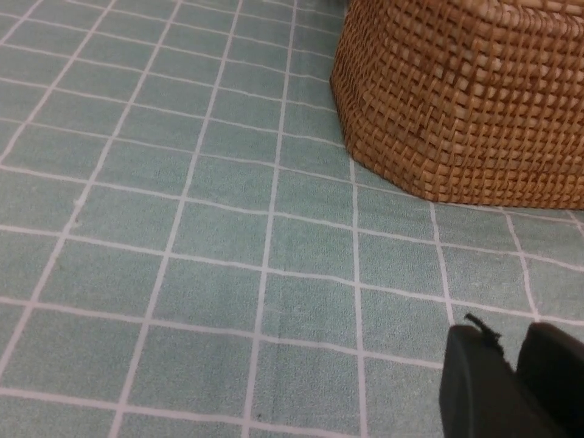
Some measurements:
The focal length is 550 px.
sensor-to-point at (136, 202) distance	286 millimetres
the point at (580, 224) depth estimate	349 millimetres
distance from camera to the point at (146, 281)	252 millimetres
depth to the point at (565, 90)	291 millimetres
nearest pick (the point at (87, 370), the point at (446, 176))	The point at (87, 370)
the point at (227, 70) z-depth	398 millimetres
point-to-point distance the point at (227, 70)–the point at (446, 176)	176 millimetres
